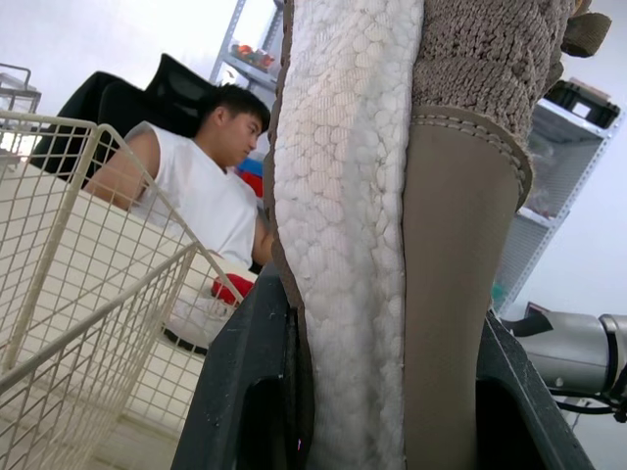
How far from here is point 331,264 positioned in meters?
0.061

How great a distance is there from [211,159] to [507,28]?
1.095 meters

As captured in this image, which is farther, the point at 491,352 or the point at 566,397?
the point at 566,397

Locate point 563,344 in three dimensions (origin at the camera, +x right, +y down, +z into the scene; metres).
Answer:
(0.210, 0.092, 0.321)

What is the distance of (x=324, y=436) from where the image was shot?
6.2 centimetres

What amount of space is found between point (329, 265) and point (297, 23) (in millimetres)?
51

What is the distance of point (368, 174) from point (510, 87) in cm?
3.0

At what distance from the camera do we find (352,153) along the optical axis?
0.063 meters

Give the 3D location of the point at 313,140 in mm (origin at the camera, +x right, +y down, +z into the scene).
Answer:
(0, -16, 65)

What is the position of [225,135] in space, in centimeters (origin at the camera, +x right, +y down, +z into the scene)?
(-24.8, -27.9, 108.0)

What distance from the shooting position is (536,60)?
7.1 centimetres

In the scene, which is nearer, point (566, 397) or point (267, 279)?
point (267, 279)

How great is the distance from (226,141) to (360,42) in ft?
3.523

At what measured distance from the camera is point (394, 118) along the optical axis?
0.214ft

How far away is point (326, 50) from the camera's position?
7.2 cm

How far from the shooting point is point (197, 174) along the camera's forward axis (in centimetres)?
103.9

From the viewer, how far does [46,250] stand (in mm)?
249

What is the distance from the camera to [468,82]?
2.59 inches

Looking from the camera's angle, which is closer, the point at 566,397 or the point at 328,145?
the point at 328,145

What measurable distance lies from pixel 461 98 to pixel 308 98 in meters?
0.026
